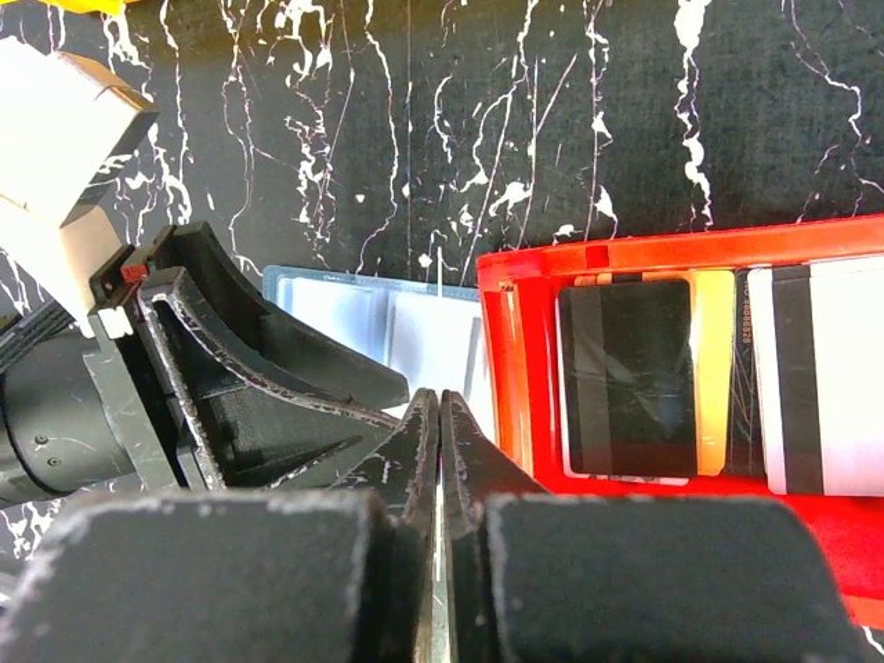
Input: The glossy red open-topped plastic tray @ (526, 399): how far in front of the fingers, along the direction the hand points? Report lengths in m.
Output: 0.044 m
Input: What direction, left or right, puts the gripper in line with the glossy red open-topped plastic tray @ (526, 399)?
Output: Right
